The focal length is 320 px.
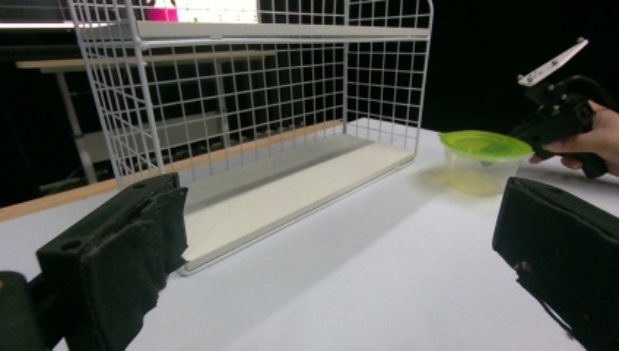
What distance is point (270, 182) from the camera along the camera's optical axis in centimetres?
42.1

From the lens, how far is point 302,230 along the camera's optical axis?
0.34 m

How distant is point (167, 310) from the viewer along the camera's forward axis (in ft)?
0.79

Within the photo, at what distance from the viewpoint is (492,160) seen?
0.37 metres

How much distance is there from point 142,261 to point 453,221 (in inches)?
13.73

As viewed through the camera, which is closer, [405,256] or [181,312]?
[181,312]

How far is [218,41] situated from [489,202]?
1.176ft

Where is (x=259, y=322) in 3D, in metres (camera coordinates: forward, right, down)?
(0.232, -0.037, 0.108)

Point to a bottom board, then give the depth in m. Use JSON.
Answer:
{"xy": [292, 187], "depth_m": 0.406}

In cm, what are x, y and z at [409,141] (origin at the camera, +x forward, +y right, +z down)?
(61.5, 19.4, -6.7)

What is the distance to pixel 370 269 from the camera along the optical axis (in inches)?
11.19

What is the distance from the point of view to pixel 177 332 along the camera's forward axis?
22.4 centimetres

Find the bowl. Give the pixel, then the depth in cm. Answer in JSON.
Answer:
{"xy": [485, 145], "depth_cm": 42.1}

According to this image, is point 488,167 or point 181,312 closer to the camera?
point 181,312

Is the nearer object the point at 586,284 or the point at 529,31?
the point at 586,284

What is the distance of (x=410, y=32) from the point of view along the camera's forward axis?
1.384 ft

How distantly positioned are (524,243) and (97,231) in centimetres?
9.7

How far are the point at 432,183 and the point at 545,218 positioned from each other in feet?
1.29

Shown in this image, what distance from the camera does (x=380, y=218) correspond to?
0.36 metres
